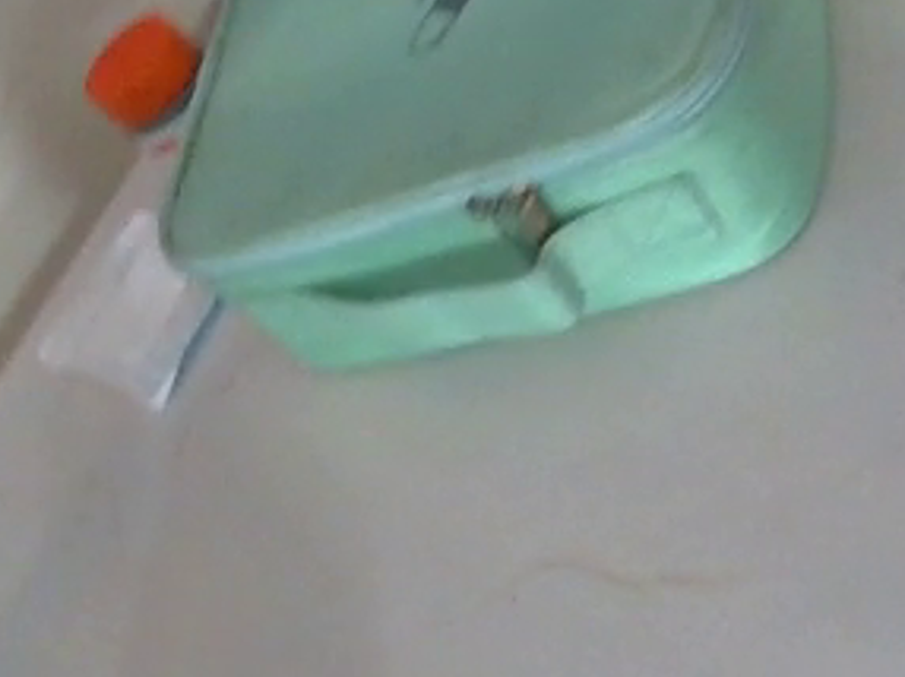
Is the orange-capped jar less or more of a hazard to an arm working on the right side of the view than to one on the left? Less
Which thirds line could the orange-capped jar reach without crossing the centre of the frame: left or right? Left
